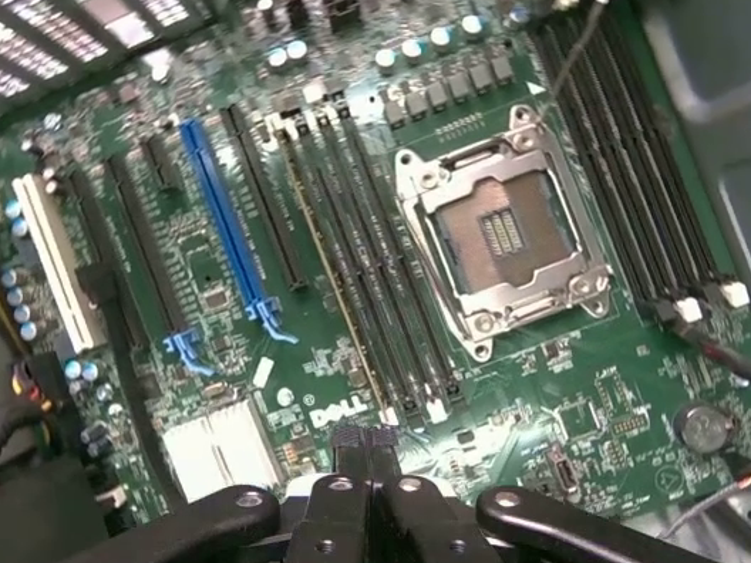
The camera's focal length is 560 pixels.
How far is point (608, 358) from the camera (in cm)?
25.5
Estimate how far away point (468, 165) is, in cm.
25.4
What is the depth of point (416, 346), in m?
0.258
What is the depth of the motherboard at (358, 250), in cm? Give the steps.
True size ≈ 31.2 cm
Endpoints: (58, 356), (681, 137)
Size in the image = √((681 - 58)² + (356 - 137)²) = 660 px
Distance from the camera = focal length × true size / size in the image = 560 × 31.2 / 660 = 26.5 cm
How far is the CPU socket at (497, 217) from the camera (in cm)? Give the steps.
True size ≈ 8.4 cm
Endpoints: (469, 145), (536, 319)
Size in the image = √((536 - 469)² + (319 - 145)²) = 186 px
Distance from the camera = focal length × true size / size in the image = 560 × 8.4 / 186 = 25.3 cm
